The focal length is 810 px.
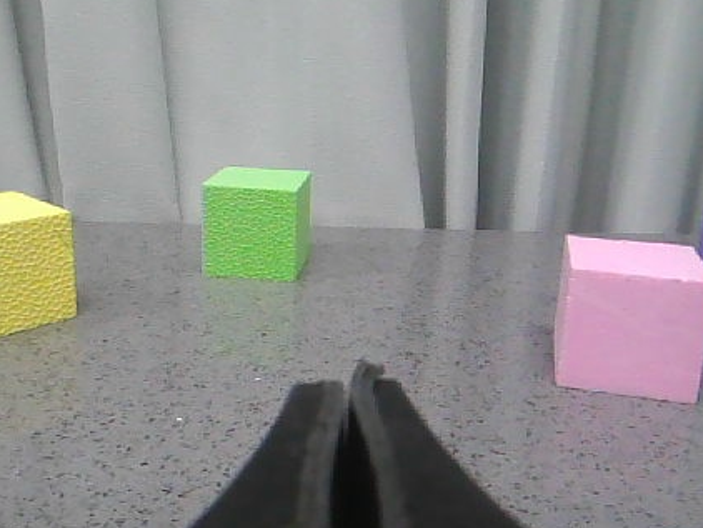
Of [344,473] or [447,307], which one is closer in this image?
[344,473]

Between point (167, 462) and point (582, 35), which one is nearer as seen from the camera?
point (167, 462)

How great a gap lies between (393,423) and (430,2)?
569 mm

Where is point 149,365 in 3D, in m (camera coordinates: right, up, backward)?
(-0.097, -0.049, -0.394)

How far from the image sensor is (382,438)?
100 millimetres

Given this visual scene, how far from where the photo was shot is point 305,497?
8.4 cm

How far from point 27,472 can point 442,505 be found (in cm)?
26.3

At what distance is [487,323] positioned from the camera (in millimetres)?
464

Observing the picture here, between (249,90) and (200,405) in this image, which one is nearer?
(200,405)

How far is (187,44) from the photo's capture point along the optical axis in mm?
615

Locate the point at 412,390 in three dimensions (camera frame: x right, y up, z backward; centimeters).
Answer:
(2.8, -5.9, -38.1)

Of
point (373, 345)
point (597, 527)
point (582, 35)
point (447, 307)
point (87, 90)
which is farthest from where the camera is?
point (582, 35)

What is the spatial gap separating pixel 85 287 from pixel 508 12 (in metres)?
0.387

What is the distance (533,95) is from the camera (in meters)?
0.651

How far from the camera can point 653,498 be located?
30.6 centimetres

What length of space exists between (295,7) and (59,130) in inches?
7.87

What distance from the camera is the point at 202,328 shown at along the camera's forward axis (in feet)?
1.447

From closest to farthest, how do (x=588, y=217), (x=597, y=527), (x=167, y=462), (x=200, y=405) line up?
(x=597, y=527) < (x=167, y=462) < (x=200, y=405) < (x=588, y=217)

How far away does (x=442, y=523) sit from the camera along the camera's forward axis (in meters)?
0.078

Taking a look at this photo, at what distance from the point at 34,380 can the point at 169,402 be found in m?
0.067

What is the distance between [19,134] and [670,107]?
1.659 feet

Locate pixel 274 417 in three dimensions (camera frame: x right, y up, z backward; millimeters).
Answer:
(-33, -66, -352)

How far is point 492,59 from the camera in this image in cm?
65.6
